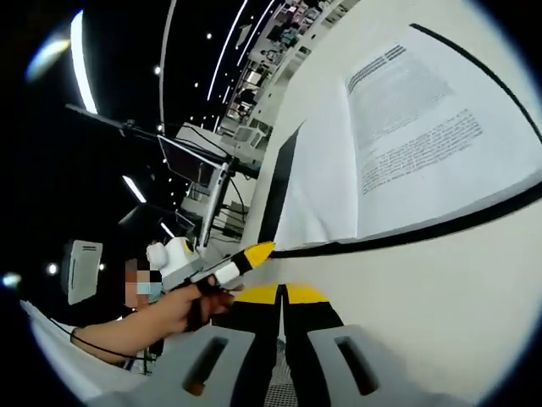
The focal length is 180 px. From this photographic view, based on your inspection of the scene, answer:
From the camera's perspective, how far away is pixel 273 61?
434.8 centimetres

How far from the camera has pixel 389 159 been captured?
0.14 meters

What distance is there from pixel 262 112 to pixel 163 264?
279.7 cm

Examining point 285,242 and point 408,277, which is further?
point 285,242

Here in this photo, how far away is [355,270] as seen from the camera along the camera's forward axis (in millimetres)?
149

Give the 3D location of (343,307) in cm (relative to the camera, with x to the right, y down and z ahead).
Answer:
(6.1, 9.4, 14.2)

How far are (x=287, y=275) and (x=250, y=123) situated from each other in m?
3.22

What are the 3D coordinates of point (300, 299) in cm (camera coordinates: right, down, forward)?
(1.2, 5.0, 8.7)

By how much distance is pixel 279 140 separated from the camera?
57.6cm

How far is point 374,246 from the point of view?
13.9 centimetres

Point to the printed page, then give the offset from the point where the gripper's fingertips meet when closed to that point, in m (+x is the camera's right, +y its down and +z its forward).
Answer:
(414, 126), offset (0.116, -0.133, -0.014)

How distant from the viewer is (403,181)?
11.7 centimetres

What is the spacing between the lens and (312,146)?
1.023 ft

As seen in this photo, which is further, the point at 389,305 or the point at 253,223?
the point at 253,223

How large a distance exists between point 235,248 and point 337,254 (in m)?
1.77

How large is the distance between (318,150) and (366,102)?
118 mm

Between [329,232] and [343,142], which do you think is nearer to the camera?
[329,232]

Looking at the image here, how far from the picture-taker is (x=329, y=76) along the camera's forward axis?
0.36 m
